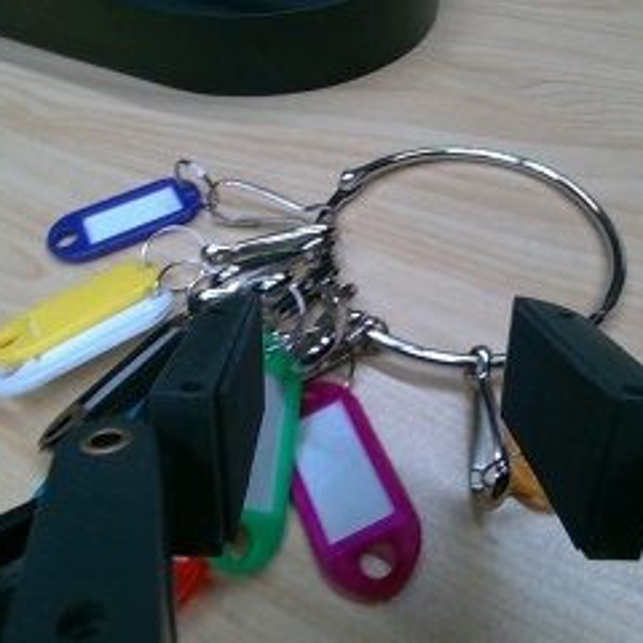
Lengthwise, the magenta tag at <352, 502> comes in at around 42 mm.
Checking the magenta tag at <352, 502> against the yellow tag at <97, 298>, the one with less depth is the magenta tag.
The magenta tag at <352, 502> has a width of 21 mm.
